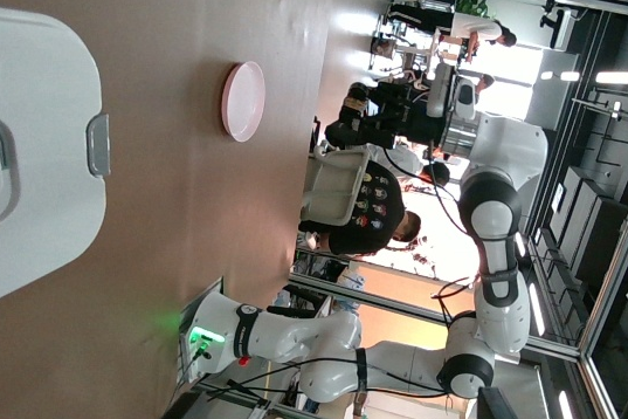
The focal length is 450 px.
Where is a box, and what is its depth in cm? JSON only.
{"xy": [42, 163], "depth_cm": 40.2}
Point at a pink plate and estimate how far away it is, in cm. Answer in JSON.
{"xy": [243, 101], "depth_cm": 106.0}
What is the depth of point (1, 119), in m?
0.358
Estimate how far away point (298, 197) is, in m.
1.694
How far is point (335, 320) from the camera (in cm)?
110.2
